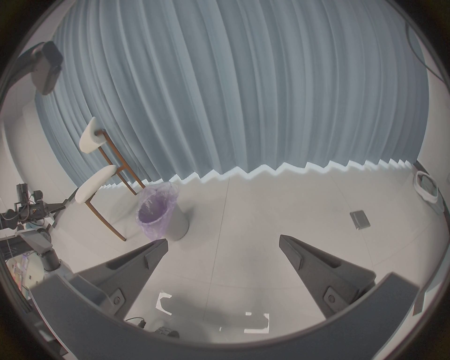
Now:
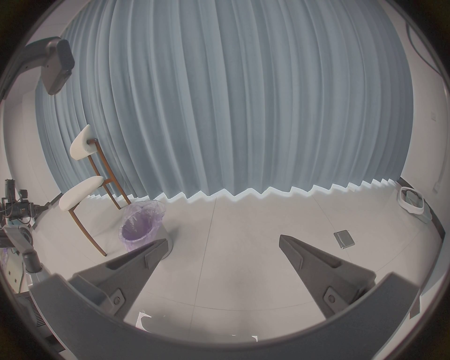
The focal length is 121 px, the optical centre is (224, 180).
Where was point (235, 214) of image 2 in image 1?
[249, 192]
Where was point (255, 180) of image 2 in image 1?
[268, 156]
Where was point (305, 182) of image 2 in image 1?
[320, 158]
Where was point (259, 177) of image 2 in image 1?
[273, 152]
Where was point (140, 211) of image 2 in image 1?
[155, 194]
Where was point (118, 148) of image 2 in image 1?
[126, 135]
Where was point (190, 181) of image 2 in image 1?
[202, 161]
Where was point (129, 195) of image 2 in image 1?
[143, 180]
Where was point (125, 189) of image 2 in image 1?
[138, 175]
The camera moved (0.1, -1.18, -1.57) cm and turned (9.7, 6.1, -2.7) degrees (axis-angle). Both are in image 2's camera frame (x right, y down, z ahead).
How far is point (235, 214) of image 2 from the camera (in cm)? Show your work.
Same point in image 1: (249, 192)
Lens distortion: small
Without the rotation = (249, 192) rotated by (-9.7, -6.1, 2.7) degrees = (235, 214)
Parallax in x = 235 - 235 = 0 px, too small to triangulate
Estimated depth ≈ 81.7 cm
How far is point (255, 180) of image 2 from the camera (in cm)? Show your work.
Same point in image 1: (268, 156)
Lens distortion: small
Without the rotation = (268, 156) rotated by (-9.7, -6.1, 2.7) degrees = (254, 179)
Parallax in x = 254 - 255 = -1 px, too small to triangulate
Estimated depth ≈ 91.9 cm
